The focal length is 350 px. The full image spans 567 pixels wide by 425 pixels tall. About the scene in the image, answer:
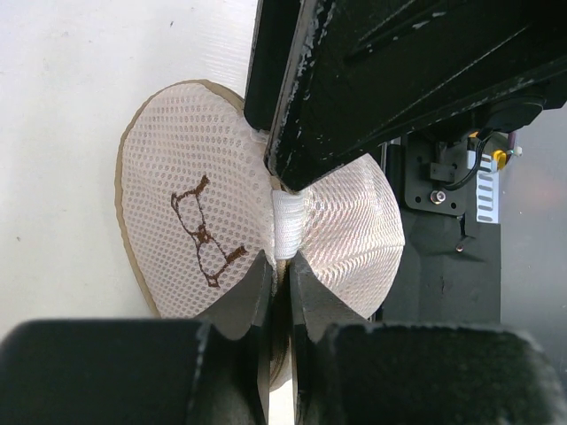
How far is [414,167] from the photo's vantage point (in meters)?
0.333

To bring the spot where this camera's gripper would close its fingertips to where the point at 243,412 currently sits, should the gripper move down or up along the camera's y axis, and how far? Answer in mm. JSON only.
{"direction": "down", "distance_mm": 18}

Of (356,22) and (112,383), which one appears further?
(356,22)

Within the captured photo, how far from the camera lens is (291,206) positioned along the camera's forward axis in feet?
0.402

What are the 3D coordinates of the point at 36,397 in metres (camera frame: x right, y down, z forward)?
(-0.021, 0.015, 0.030)

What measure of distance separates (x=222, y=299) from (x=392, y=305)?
0.849 ft

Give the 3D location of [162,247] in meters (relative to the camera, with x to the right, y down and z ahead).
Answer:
(-0.072, 0.017, 0.204)

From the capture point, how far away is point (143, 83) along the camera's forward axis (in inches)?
11.10

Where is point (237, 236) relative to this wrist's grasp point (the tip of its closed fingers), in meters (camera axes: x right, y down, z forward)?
(-0.020, -0.008, 0.012)

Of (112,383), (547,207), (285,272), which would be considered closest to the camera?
(112,383)

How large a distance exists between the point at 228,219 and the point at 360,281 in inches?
3.51

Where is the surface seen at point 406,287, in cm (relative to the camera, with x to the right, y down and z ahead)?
(11.2, 6.4, 32.2)

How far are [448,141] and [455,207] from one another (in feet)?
0.213

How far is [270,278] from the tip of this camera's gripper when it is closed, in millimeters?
41

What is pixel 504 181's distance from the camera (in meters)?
0.369

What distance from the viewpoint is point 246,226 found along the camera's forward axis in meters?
0.153

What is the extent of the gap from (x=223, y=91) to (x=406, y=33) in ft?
0.329

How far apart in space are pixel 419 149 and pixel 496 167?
0.100 meters

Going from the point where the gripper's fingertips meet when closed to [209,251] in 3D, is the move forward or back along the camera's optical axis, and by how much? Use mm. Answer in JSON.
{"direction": "forward", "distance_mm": 28}

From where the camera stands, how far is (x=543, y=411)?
28mm

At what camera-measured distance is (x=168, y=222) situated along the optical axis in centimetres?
19.5

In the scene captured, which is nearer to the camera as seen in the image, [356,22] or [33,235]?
[356,22]

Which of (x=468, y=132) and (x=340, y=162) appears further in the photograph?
(x=468, y=132)

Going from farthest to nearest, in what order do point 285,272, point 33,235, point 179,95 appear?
point 33,235
point 179,95
point 285,272

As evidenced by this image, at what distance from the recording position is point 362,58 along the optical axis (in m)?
0.074

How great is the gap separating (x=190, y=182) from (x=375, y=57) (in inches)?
4.81

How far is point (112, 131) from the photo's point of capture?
271 millimetres
